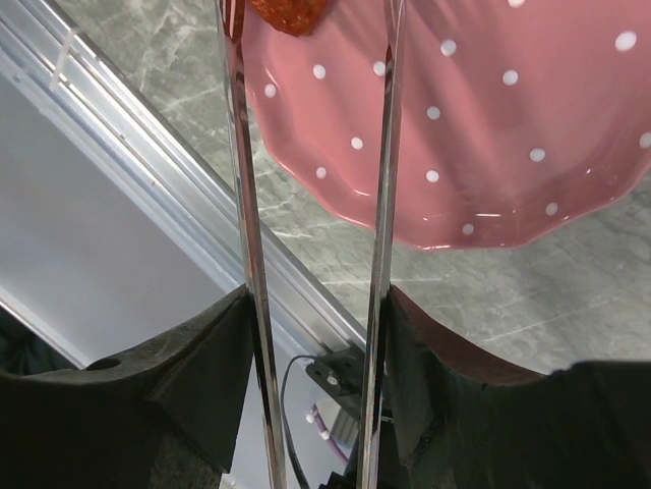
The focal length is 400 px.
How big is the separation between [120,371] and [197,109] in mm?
220

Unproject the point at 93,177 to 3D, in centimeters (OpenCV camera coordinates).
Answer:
(-20.5, -5.5, 33.9)

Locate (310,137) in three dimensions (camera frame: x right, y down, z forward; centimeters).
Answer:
(-1.2, -5.9, 22.4)

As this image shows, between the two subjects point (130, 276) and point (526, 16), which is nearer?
point (526, 16)

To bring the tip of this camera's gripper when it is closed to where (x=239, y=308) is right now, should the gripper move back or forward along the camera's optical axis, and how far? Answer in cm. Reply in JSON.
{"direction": "back", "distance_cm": 2.9}

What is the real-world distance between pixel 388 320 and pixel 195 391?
63 millimetres

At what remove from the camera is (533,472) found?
0.042 m

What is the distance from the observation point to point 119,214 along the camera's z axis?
355mm

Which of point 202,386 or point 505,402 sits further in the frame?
point 202,386

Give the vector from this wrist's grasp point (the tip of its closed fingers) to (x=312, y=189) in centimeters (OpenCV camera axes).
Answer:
(-0.6, -4.8, 7.8)

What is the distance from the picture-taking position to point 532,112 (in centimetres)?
17.4

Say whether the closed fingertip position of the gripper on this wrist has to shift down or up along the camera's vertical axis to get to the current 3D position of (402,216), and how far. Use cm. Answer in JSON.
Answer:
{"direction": "up", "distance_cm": 3.3}

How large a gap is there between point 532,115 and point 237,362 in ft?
0.518

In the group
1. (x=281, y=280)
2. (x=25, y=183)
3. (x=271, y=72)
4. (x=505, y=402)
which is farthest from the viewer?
(x=25, y=183)

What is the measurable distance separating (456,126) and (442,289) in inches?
4.56

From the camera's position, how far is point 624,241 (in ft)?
0.660

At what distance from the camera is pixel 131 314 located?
1.525ft

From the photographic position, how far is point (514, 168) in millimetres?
191

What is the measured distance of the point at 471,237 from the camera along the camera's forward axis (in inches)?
8.25

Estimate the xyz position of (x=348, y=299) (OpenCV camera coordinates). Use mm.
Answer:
(12, 43, 307)

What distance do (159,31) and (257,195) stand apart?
0.370 feet

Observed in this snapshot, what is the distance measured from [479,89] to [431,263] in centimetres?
11.4

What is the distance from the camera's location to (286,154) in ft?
0.736

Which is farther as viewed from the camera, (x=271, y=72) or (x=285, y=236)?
(x=285, y=236)

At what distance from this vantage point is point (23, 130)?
0.336 meters

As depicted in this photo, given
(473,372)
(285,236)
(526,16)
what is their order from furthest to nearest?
(285,236)
(526,16)
(473,372)

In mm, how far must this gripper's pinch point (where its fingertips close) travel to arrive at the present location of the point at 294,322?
209
